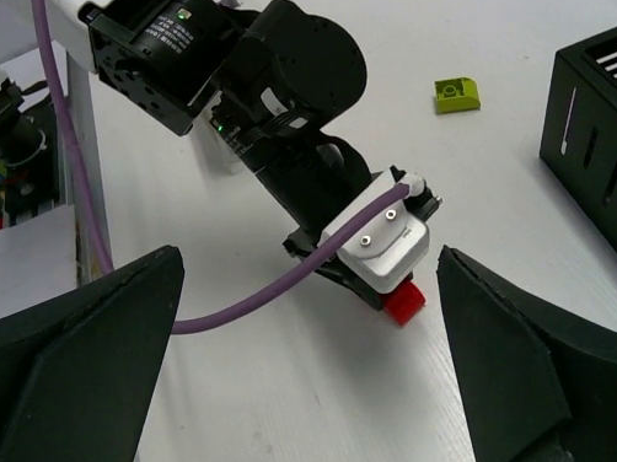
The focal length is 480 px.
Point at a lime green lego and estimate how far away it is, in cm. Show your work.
Location: (456, 93)
Edge pixels: (436, 97), (477, 92)
Size in the image = √((477 - 436)² + (97 - 92)²) = 41 px
Physical size ≈ 4.6 cm
Depth = focal length · physical size / size in the image = 480 · 4.6 / 41 = 53.9 cm
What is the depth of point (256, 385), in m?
0.413
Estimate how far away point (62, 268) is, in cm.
53.8
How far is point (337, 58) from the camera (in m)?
0.264
